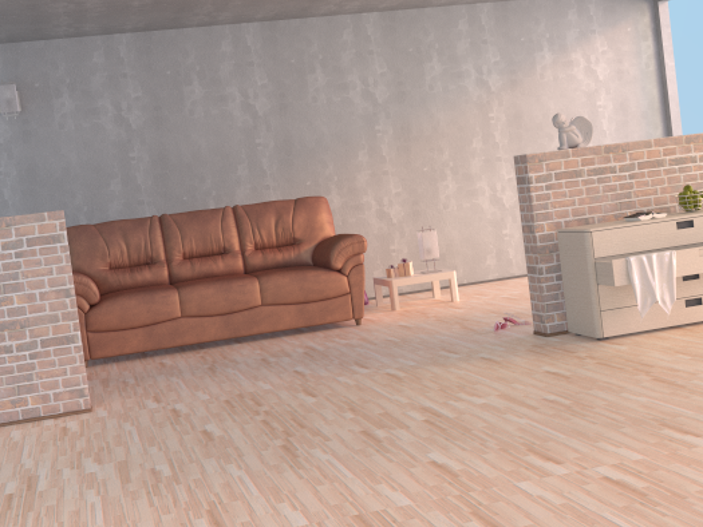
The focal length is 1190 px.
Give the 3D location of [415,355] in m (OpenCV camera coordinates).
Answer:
(0.37, 0.52, 6.75)

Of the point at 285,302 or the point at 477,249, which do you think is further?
the point at 477,249

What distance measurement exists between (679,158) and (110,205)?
4.84m

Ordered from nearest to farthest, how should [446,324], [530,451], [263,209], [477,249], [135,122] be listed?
[530,451]
[446,324]
[263,209]
[135,122]
[477,249]

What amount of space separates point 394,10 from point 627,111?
238 cm

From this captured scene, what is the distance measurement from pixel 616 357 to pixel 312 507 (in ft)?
8.18

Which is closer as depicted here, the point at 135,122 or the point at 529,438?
the point at 529,438

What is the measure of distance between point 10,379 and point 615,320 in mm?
3192

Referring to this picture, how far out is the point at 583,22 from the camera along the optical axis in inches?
421

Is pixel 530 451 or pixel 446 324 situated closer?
pixel 530 451

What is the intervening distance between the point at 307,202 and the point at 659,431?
532 cm

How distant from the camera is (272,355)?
754 centimetres

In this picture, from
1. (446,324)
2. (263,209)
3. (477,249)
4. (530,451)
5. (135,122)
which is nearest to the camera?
(530,451)

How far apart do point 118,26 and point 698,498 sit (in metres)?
7.10

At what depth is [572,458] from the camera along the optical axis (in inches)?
156

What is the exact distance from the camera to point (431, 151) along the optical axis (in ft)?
34.1

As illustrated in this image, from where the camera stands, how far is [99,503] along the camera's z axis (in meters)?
4.21

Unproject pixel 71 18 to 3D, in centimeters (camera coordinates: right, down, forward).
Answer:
(-204, -180, 873)

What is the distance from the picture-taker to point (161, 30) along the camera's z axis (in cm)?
983

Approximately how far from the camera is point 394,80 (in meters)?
10.3

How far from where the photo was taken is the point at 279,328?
838 centimetres

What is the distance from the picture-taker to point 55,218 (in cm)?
615

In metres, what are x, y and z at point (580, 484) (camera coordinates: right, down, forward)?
(0.70, 0.68, 3.64)
